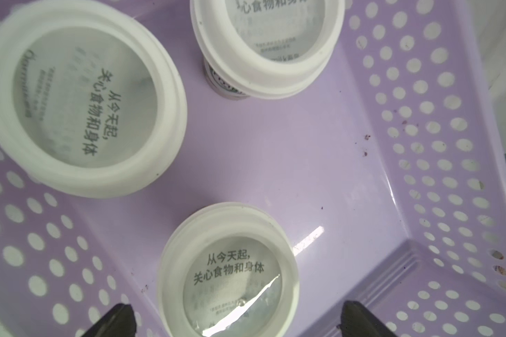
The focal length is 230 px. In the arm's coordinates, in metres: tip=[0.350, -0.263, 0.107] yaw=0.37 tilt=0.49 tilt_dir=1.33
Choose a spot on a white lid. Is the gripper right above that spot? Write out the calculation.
White lid: pixel (228, 284)
Going straight down, the gripper lands at: (222, 295)
Offset right in the image ≈ 0.003 m
Offset up in the image ≈ 0.004 m
Image right, in the arm's axes = (cos(yaw), sin(yaw)) = (cos(0.37), sin(0.37)) = (0.932, 0.362)
Image up, in the arm's axes = (-sin(yaw), cos(yaw)) = (-0.362, 0.932)
Move = offset right × image right + offset up × image up = 0.003 × (0.932, 0.362) + 0.004 × (-0.362, 0.932) = (0.001, 0.005) m
New position = tip + move = (0.350, -0.263) + (0.001, 0.005) = (0.351, -0.258) m
Length of the move = √(0.001² + 0.005²) = 0.005 m
Lined up (within 0.02 m)? 0.005 < 0.02, so yes
